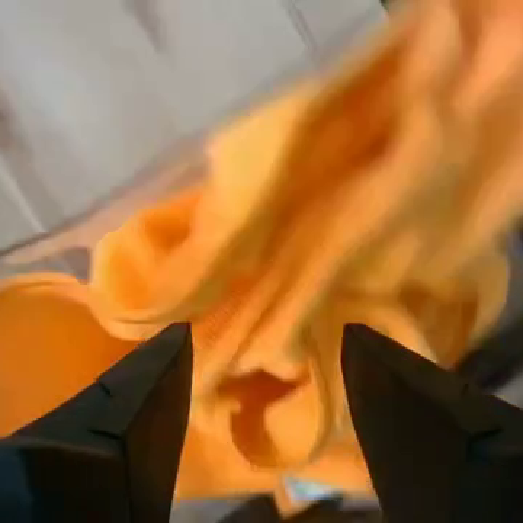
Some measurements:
Compared with the jaws, the orange cloth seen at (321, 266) is off to the right.
The orange cloth lies ahead of the gripper tips, along the gripper axis, by 5.4cm.
